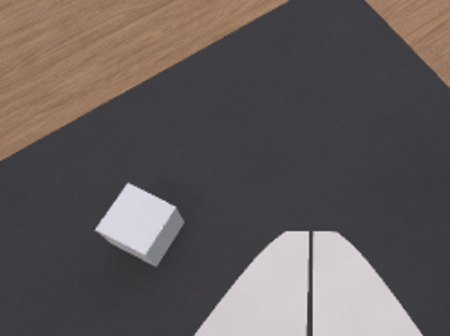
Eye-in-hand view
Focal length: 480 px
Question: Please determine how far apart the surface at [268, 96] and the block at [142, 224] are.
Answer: 16.0 cm

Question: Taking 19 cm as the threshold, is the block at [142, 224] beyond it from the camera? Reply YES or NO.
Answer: YES

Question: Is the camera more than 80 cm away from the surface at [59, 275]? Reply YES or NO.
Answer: NO

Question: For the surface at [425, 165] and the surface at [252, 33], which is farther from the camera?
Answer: The surface at [252, 33]

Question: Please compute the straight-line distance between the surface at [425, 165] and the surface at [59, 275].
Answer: 30.2 cm

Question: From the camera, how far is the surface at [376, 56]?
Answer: 43.8 cm

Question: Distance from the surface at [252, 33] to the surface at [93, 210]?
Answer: 20.9 cm

